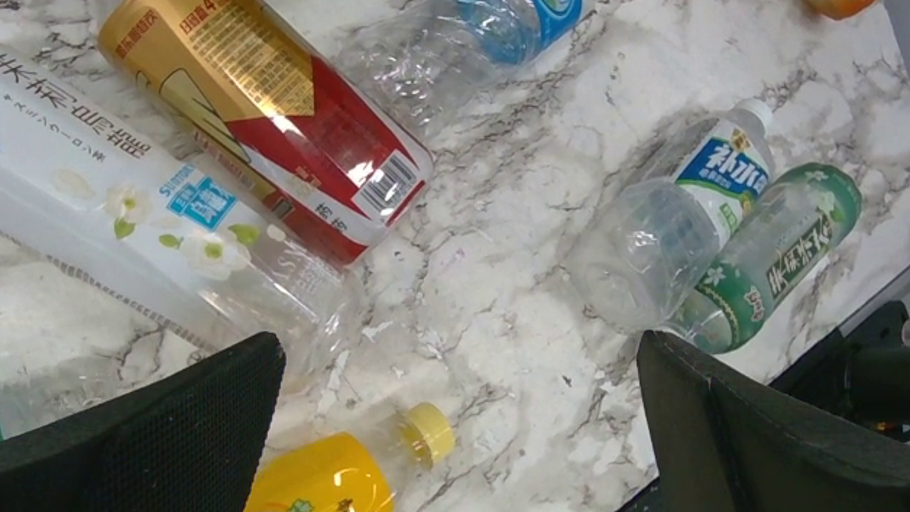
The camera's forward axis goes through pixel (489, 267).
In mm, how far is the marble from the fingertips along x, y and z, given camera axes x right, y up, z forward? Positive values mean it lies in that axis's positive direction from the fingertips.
174, 200, 339

